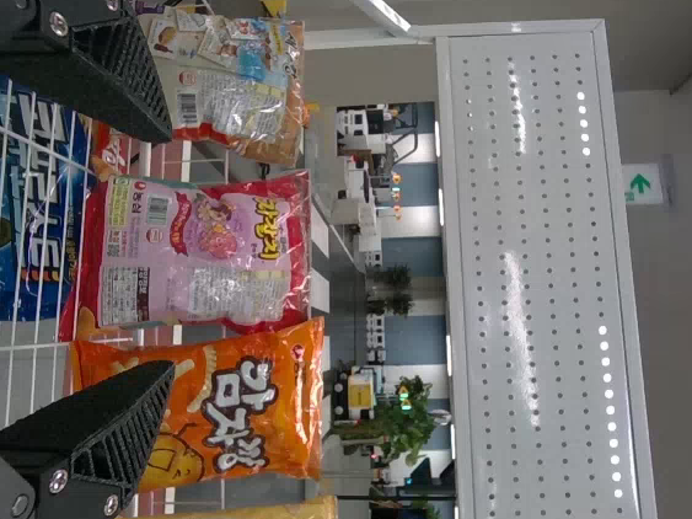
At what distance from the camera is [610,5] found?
1.784 metres

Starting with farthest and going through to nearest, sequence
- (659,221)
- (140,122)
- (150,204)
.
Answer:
(659,221), (150,204), (140,122)

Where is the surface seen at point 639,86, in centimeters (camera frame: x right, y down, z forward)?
(147.4, -86.9, 235.2)

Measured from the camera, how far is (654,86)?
2345 mm

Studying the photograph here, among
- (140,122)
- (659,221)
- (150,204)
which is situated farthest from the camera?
(659,221)

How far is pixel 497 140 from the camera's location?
518mm

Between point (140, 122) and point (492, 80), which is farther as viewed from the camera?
point (492, 80)

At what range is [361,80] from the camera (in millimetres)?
2323

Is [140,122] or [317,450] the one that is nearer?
[140,122]

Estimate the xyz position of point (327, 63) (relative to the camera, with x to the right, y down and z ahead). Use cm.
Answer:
(-8.4, -89.8, 219.2)

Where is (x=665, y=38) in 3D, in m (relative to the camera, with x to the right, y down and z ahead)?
(1.347, -0.933, 1.966)

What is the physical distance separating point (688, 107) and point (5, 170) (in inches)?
106.84

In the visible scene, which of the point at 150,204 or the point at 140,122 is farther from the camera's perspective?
the point at 150,204

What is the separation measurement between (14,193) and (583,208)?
0.559m

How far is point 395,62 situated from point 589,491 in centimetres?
205.3

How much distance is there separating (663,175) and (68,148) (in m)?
2.702

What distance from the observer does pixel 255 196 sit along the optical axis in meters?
0.497

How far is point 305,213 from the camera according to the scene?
1.712ft

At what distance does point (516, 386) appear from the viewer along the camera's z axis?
0.486 meters

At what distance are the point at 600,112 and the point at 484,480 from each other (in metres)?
0.404

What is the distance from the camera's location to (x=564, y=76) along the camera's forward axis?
1.700 ft

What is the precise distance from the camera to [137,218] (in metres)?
0.435

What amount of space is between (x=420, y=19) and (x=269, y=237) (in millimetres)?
1769
